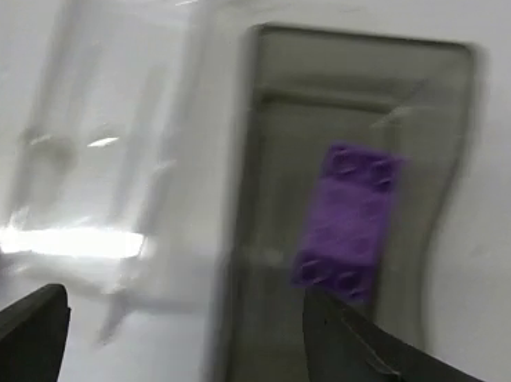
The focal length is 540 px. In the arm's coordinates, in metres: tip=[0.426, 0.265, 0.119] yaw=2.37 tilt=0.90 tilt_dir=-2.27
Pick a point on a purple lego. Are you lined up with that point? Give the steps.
Purple lego: pixel (340, 247)
Spot straight below the gripper: (212, 277)
Error right in the image ≈ 0.050 m
Error up in the image ≈ 0.014 m
Image right, in the arm's axes = (cos(yaw), sin(yaw)) = (cos(2.37), sin(2.37)) = (-0.717, 0.697)
Image up, in the arm's axes = (-sin(yaw), cos(yaw)) = (-0.697, -0.717)
Move = error right × image right + error up × image up = 0.050 × (-0.717, 0.697) + 0.014 × (-0.697, -0.717) = (-0.046, 0.025) m
New position = tip + move = (0.426, 0.265) + (-0.046, 0.025) = (0.380, 0.290) m
Distance to move = √((-0.046)² + 0.025²) = 0.052 m
Lined up (within 0.02 m)? 0.052 ≥ 0.02, so no
